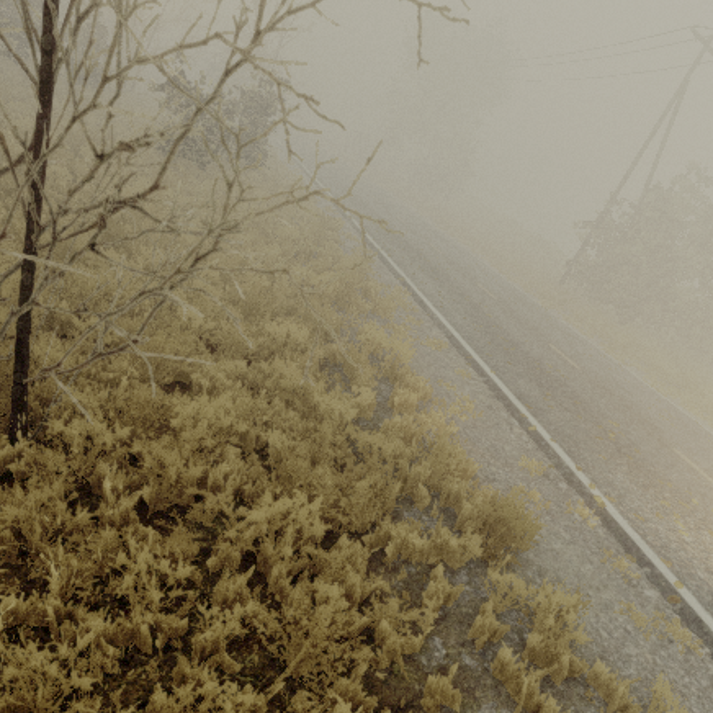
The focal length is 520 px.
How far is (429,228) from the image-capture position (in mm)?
28765

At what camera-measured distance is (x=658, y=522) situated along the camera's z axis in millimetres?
7139

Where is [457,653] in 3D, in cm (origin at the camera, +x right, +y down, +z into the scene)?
(86, 253, 416)

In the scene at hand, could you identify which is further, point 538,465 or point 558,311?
point 558,311

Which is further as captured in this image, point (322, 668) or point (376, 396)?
point (376, 396)

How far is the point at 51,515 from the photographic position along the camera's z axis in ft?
12.5

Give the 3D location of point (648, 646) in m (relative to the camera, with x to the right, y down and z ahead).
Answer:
(3.04, 3.02, 4.96)

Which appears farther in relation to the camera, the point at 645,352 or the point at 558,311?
the point at 558,311

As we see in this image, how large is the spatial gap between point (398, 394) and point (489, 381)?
3252 mm

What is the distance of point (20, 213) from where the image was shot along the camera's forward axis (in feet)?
28.9

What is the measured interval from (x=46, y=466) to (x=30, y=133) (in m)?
13.0

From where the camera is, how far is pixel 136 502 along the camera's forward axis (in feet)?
15.3

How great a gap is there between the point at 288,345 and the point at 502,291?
1316 centimetres

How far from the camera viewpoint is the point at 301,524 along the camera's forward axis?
443 centimetres

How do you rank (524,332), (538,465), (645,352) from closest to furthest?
(538,465) → (524,332) → (645,352)

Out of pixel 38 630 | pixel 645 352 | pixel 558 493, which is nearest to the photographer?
pixel 38 630

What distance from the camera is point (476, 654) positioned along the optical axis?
4185 millimetres

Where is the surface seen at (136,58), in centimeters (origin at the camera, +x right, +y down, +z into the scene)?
(-126, -171, 335)

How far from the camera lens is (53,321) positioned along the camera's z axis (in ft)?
22.6

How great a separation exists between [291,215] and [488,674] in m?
15.0

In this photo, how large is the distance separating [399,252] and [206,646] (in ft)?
54.1
